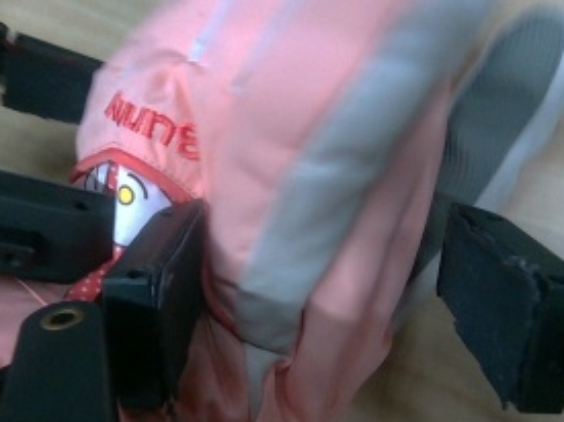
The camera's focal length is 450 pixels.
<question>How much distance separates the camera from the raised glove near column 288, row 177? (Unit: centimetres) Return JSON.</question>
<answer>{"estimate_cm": 7.3}</answer>
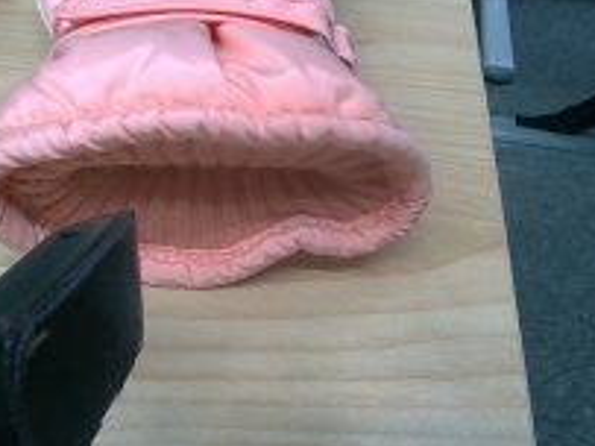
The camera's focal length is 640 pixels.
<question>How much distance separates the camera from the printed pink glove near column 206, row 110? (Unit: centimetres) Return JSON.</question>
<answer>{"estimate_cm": 12.1}</answer>
